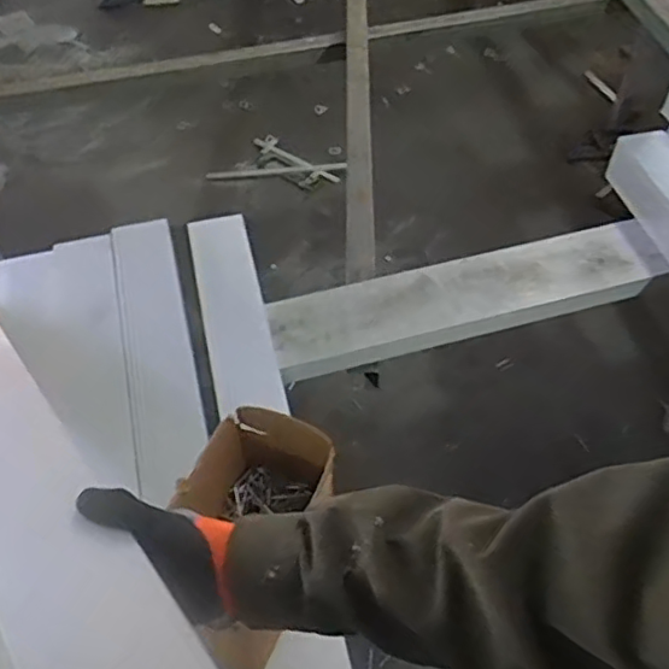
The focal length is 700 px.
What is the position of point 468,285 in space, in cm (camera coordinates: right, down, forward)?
(24.3, -9.0, 126.9)

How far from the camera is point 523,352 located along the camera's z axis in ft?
6.576

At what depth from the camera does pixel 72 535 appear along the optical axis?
0.503 metres

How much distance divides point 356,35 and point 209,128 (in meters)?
0.869

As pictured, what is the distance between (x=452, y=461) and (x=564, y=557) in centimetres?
137.7

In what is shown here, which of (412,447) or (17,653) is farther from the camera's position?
(412,447)

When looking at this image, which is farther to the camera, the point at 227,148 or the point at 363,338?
the point at 227,148

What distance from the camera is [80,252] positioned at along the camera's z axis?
118.4cm

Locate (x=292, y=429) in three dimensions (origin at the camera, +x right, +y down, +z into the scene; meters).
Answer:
(-0.050, 0.113, 0.827)

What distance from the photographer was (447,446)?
178.2cm

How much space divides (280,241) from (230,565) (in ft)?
5.573

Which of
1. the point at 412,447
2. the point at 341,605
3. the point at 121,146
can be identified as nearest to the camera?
the point at 341,605

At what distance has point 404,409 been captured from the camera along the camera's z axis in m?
1.797

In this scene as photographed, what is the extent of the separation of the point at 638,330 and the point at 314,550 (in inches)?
63.60

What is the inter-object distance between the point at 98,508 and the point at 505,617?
296mm

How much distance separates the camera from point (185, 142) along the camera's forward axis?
8.282 ft

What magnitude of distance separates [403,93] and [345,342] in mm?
1689

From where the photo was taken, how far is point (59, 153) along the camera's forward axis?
240.4 cm

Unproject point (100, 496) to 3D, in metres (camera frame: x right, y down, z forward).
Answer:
(-0.174, 0.120, 0.521)

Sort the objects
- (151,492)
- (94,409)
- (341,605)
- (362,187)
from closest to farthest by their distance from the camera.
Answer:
(341,605) < (151,492) < (94,409) < (362,187)

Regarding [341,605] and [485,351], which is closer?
[341,605]

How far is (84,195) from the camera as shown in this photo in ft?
8.324

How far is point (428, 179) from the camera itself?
2.307m
